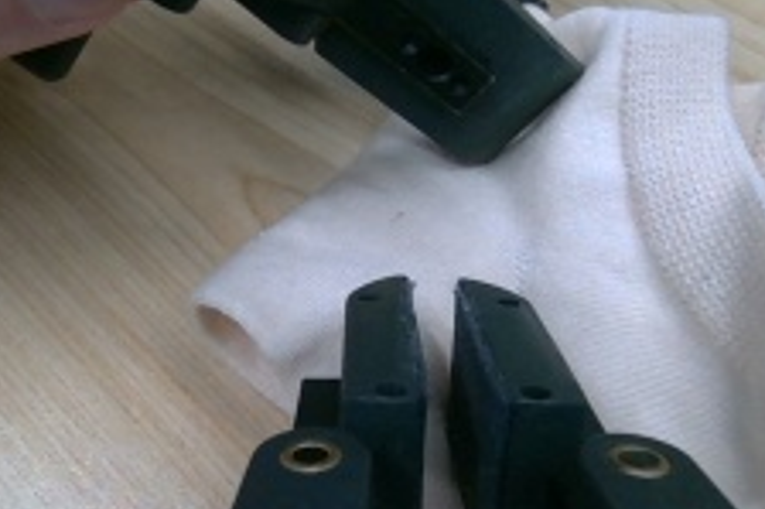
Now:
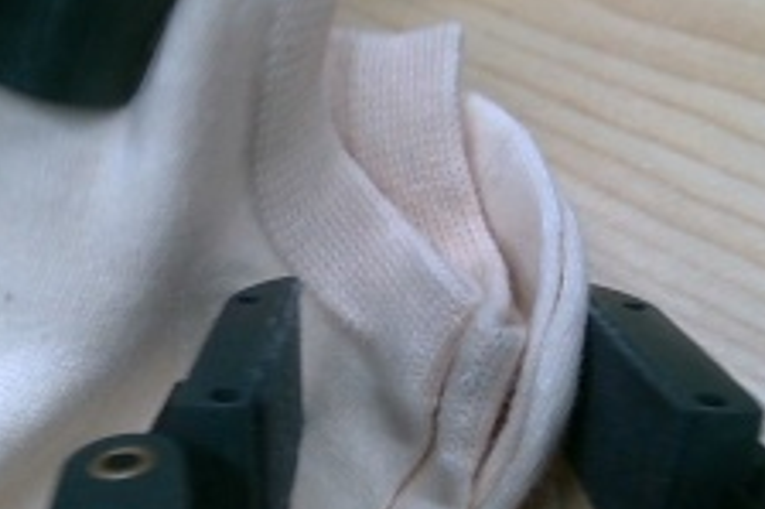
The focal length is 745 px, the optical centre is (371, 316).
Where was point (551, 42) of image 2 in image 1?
[736, 21]
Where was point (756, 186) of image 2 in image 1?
out of view
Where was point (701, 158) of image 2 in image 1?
out of view
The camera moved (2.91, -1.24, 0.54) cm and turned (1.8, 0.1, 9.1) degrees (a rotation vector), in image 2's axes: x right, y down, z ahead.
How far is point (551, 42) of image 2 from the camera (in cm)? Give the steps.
Same point in image 1: (736, 21)
Lens distortion: small
With the camera's turn undone = (736, 21) rotated by (-1.8, -0.1, -9.1) degrees = (681, -5)
Disparity in x = 681 − 551 = 130 px
Pixels from centre = 681 − 371 = 310 px
Depth = (focal length × move right − pixels from centre × move ahead) / disparity = (745 × 2.91 − 310 × 0.54) / 130 = (2167.95 − 167.4) / 130 = 2000.55 / 130 = 15.4 cm
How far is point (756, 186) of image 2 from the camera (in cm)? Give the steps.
Same point in image 1: out of view, so can't triangulate
Depth ≈ 12.7 cm
